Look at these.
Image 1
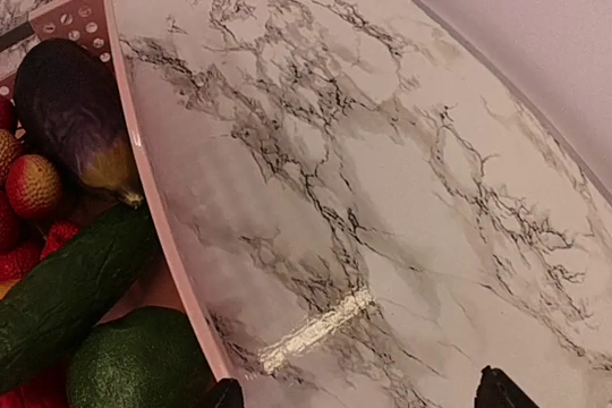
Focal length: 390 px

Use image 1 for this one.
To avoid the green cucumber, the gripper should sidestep right.
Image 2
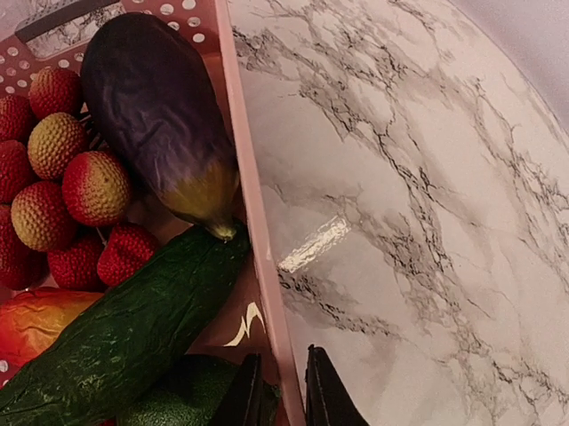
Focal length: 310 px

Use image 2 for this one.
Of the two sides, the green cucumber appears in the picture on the left.
